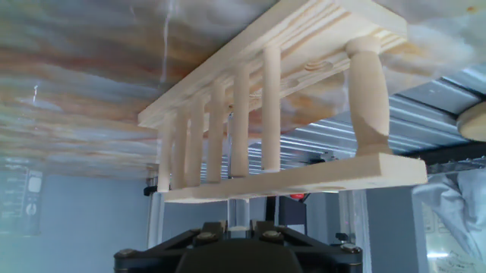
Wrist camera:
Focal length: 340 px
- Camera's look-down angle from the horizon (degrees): 14
